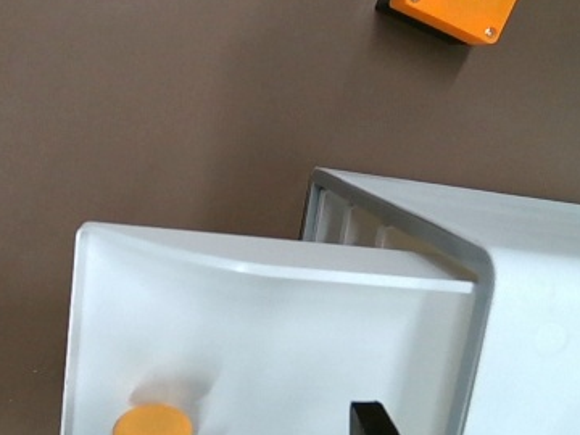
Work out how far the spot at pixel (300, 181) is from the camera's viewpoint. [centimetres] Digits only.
53.1
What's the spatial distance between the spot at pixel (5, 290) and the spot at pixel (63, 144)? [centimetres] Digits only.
13.5
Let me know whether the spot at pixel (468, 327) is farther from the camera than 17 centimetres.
yes
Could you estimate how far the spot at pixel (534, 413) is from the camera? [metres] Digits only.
0.278
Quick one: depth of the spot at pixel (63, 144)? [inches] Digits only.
19.0
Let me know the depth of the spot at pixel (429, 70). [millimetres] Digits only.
530
